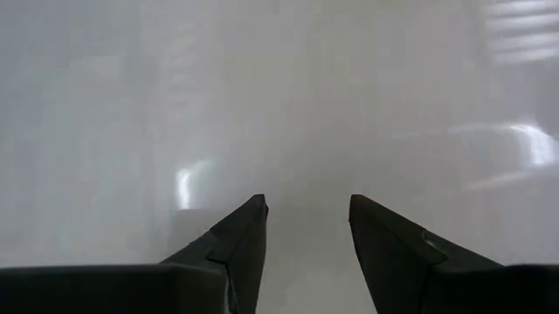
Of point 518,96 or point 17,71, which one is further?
point 518,96

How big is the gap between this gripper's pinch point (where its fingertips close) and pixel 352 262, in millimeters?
46

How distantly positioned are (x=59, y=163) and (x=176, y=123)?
0.178 ft

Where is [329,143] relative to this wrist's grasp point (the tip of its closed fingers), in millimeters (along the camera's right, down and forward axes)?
(14, -27, 32)

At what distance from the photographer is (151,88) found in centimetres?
13.7

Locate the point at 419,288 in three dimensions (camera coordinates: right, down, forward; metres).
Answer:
(0.030, 0.028, 0.061)

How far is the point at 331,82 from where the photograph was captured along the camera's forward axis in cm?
14.6

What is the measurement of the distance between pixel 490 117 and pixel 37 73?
23.0cm

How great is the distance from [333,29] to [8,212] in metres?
0.175

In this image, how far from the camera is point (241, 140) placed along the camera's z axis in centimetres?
13.8

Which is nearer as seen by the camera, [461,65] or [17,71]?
[17,71]

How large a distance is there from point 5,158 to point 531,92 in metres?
0.269

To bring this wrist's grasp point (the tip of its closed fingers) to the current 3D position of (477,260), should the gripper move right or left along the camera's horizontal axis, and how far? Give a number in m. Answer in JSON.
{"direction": "right", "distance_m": 0.031}

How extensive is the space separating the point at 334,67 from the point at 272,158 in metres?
0.058

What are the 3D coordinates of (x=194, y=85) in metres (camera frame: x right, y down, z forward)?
(-0.043, -0.037, 0.139)

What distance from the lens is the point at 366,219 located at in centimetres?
8.9

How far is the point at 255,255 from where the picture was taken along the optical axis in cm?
8.4

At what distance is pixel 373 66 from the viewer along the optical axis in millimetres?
150

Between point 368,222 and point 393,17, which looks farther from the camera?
point 393,17

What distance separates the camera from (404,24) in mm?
157

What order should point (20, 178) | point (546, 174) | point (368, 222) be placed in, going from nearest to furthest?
point (368, 222) < point (20, 178) < point (546, 174)

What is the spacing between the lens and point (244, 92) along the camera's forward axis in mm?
141

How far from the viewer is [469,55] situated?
158mm

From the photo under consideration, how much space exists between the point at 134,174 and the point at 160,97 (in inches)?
1.53

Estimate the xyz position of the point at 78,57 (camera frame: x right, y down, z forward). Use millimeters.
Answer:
(-98, -49, 135)

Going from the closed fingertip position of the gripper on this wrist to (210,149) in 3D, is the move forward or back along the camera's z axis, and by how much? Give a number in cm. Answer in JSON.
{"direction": "forward", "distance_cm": 2.6}

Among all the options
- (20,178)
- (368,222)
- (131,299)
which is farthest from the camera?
(20,178)
